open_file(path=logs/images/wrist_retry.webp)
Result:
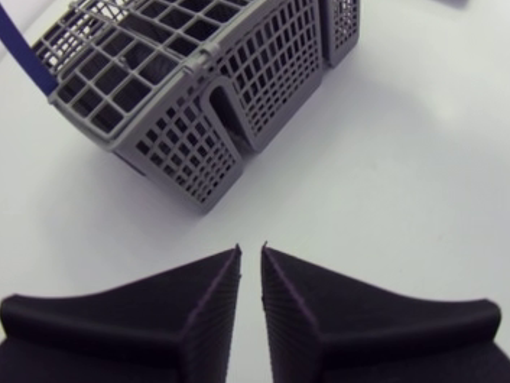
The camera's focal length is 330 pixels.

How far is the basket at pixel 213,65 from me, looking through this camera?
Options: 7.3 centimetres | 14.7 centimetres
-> 14.7 centimetres
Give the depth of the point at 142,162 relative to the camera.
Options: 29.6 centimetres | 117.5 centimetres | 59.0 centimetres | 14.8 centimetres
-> 14.8 centimetres
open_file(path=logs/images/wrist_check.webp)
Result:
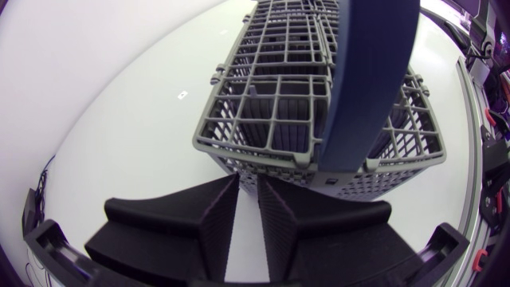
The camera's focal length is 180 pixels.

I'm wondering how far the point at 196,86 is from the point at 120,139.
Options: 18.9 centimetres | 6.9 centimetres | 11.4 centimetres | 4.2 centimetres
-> 18.9 centimetres
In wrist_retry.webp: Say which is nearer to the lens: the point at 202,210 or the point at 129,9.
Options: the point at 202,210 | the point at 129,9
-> the point at 129,9
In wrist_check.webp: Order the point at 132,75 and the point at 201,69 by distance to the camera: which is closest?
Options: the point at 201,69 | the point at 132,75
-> the point at 201,69
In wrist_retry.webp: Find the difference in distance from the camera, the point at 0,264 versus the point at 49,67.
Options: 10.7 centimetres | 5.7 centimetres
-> 10.7 centimetres
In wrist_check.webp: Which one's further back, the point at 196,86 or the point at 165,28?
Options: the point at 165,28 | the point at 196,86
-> the point at 165,28
